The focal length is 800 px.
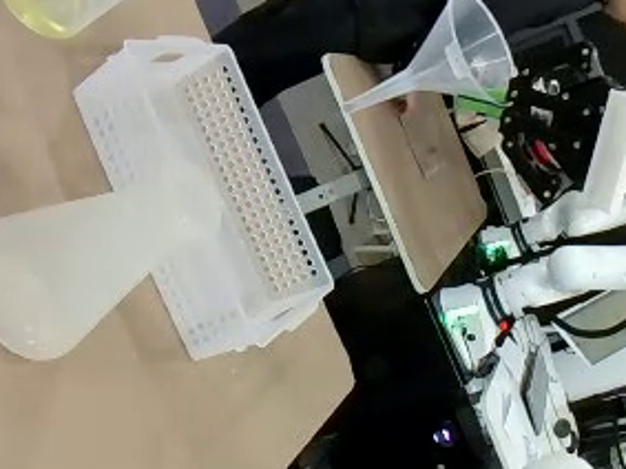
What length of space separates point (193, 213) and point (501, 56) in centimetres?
27.4

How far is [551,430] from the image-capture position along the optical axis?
7.824ft

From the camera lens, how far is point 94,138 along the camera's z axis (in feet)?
2.292

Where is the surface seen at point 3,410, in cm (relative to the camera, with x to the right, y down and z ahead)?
(-20.7, 10.9, 49.5)

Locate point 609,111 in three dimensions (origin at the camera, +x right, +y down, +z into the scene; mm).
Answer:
(179, -79, 466)

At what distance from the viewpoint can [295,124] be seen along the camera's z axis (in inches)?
151.10

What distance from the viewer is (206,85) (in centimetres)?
86.7

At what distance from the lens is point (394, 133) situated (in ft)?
6.973

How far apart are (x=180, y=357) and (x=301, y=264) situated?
21.4cm

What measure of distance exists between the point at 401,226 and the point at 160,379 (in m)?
1.284

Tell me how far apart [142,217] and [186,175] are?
1.44 inches

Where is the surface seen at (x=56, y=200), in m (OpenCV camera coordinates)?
(-0.207, -0.031, 0.626)

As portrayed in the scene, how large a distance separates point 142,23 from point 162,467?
0.491 meters

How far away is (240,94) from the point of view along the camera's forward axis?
0.854 m

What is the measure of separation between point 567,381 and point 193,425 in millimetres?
2791

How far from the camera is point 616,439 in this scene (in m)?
4.331

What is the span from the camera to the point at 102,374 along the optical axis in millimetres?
599

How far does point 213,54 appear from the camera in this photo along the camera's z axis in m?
0.831
